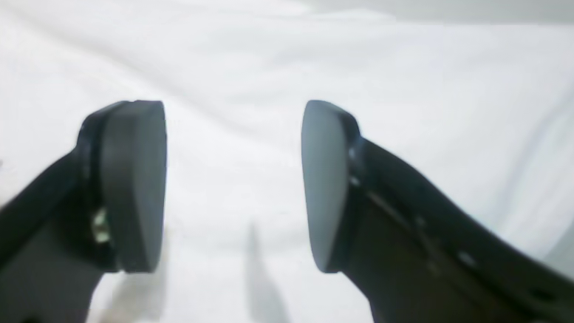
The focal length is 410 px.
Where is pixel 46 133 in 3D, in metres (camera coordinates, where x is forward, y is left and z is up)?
(0.243, 0.151, 0.018)

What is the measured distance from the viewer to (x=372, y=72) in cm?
26.7

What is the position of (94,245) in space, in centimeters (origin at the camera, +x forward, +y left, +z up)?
(8.4, 4.1, -1.8)

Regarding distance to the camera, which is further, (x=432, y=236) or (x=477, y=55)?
(x=477, y=55)

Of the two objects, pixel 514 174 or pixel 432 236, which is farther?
pixel 514 174

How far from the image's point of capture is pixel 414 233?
0.069m

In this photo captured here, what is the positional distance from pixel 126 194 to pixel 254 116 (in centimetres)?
17.4

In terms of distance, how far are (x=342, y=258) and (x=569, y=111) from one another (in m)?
0.234

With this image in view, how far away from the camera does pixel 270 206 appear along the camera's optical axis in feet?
0.744

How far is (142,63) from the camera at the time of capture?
26.6cm

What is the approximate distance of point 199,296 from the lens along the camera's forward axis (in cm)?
20.6

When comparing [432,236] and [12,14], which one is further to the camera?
[12,14]

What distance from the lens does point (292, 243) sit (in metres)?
0.220

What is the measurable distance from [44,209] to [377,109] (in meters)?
0.213

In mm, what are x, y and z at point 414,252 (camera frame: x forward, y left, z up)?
(69, -21, -15)

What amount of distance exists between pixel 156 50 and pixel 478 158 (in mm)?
215

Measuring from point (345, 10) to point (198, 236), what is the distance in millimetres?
188

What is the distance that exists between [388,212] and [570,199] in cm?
21.0

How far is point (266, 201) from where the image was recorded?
22.8cm

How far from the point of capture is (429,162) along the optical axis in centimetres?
24.0

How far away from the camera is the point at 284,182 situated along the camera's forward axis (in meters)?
0.233
